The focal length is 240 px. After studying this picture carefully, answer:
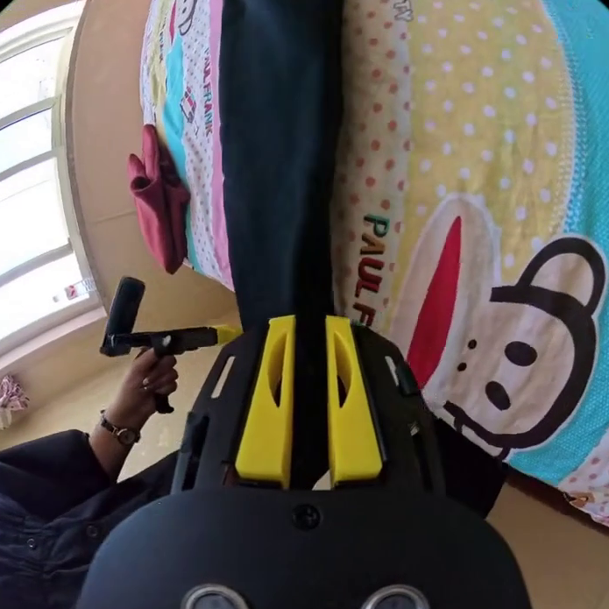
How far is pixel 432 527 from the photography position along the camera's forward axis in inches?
1.39

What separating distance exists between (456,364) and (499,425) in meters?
0.074

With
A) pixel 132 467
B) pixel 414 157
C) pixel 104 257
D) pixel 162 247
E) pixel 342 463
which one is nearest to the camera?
pixel 342 463

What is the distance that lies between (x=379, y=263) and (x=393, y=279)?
0.064ft

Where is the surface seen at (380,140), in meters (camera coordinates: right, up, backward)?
(0.063, 0.139, -0.177)

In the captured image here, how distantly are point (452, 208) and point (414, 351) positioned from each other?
126mm

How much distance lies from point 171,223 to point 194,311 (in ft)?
4.117

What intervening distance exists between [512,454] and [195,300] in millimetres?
1786

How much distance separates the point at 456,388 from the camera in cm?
18.5

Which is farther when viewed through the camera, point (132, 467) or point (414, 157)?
point (132, 467)

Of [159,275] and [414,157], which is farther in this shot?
[159,275]

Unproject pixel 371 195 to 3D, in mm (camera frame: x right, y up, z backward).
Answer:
(58, 96, -200)

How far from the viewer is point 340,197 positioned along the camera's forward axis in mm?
221

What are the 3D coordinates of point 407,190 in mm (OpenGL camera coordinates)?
(81, 93, -176)

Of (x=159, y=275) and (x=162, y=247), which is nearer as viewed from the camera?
(x=162, y=247)

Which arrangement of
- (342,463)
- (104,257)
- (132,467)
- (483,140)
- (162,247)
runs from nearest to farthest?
(342,463) → (483,140) → (162,247) → (132,467) → (104,257)

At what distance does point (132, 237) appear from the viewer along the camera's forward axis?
45.71 inches

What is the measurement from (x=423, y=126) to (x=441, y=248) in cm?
9.7

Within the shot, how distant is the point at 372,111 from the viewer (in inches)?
6.71

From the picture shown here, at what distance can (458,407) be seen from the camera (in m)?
0.186

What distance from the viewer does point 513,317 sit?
0.141 metres

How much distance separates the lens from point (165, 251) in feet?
1.861

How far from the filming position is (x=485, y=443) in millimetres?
170
